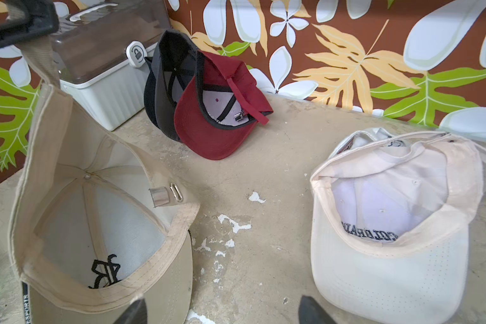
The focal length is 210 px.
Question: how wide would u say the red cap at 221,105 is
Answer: approximately 6.8 inches

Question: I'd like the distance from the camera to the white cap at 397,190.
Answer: approximately 13.5 inches

